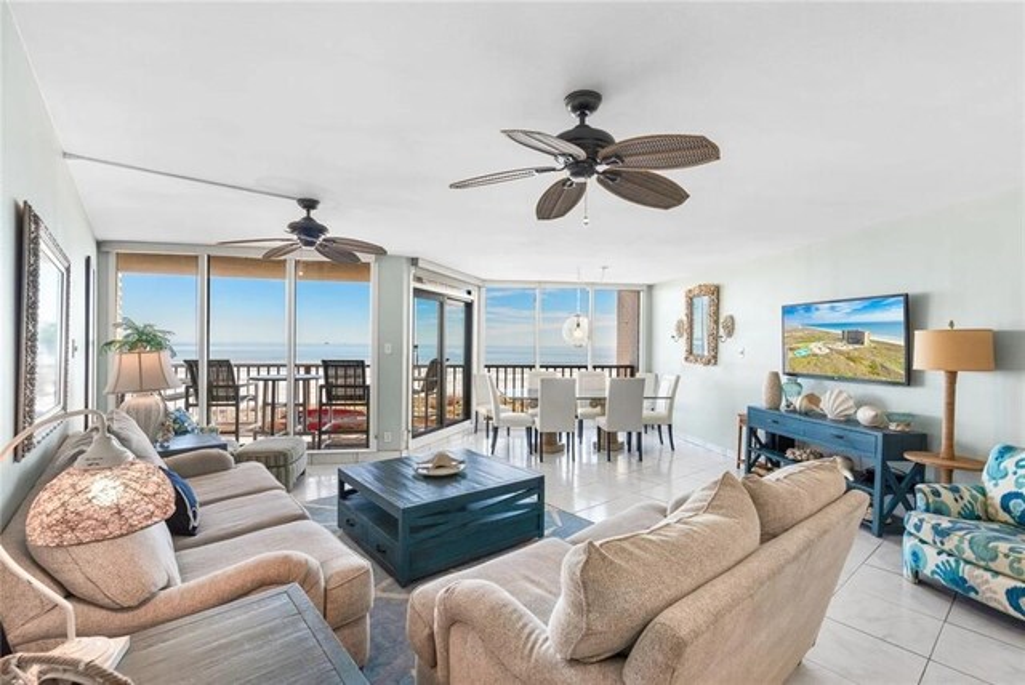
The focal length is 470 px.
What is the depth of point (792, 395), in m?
4.602
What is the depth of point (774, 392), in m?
4.520
